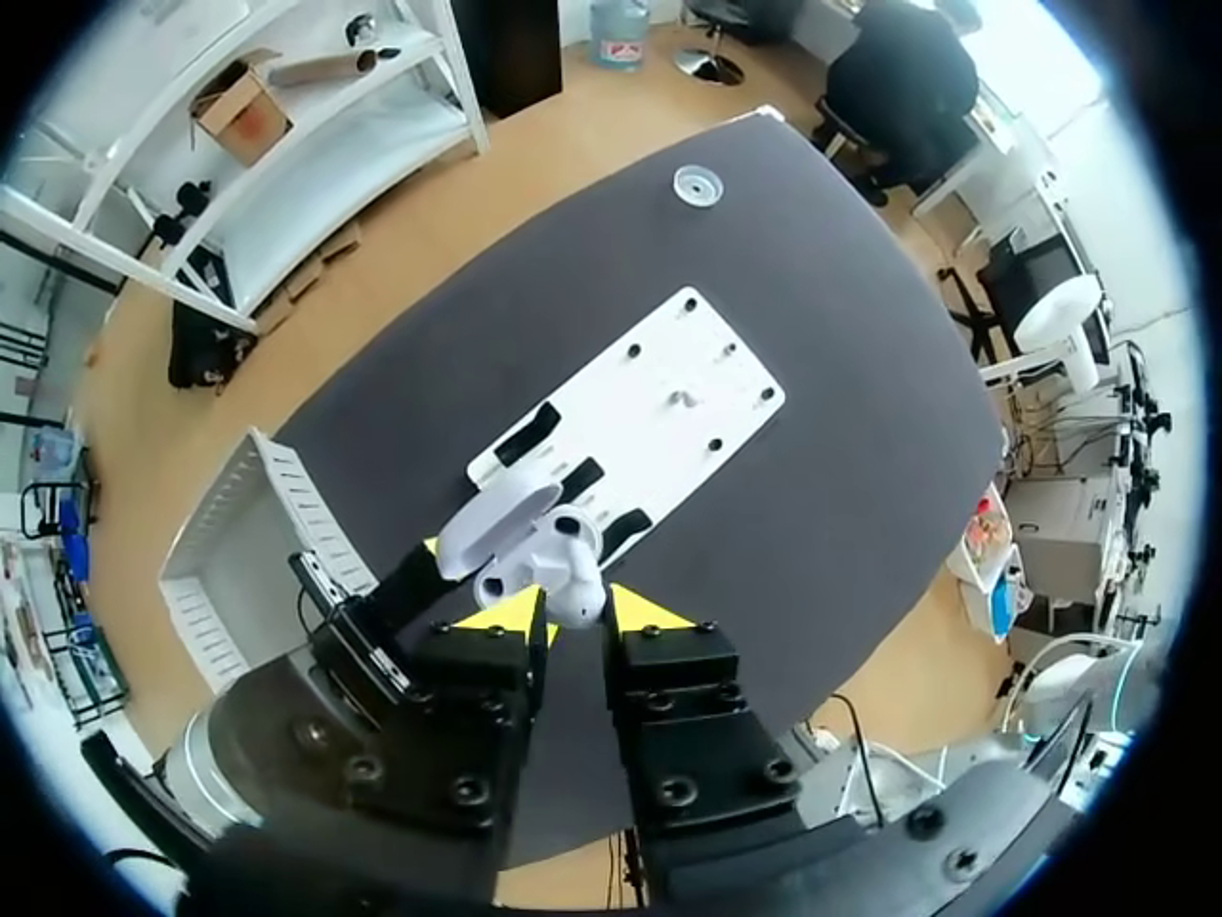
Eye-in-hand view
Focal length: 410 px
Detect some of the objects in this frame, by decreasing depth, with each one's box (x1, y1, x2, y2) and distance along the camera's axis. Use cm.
cardboard box: [317, 218, 363, 262], 114.1 cm
white shelf: [220, 86, 470, 315], 104.0 cm

